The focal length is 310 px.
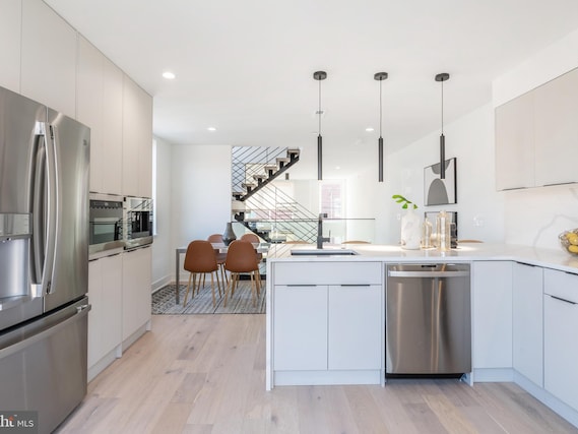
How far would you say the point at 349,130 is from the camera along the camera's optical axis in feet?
16.2

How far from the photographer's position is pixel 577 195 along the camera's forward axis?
242cm

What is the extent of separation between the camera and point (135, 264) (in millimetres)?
3046

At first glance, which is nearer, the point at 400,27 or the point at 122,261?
the point at 400,27

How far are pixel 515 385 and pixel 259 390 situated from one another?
1.89 m

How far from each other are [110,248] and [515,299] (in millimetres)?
3180

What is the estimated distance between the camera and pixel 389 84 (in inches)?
124

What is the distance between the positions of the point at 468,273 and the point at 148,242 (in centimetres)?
300

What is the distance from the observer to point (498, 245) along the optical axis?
9.99ft

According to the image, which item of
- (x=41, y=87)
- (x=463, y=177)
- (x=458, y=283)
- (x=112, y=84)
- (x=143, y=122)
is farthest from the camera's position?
(x=463, y=177)

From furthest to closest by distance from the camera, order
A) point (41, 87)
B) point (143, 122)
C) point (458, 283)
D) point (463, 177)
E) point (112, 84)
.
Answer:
point (463, 177) > point (143, 122) > point (112, 84) > point (458, 283) > point (41, 87)

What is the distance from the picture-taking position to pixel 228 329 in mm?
3446

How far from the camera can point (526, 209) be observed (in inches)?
113

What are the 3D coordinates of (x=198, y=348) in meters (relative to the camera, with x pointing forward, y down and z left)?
(2.97, 1.25, 0.86)

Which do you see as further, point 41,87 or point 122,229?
point 122,229

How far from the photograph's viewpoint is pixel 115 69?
9.03 feet

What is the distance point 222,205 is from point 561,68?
489 cm

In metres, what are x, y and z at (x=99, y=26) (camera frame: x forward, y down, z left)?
(2.25, -1.37, 1.36)

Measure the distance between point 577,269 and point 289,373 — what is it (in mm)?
1943

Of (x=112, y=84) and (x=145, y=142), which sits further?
(x=145, y=142)

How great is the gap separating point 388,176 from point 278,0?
584 centimetres

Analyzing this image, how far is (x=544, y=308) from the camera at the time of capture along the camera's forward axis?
78.5 inches

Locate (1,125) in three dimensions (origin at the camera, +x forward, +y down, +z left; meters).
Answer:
(1.41, -0.41, 1.29)
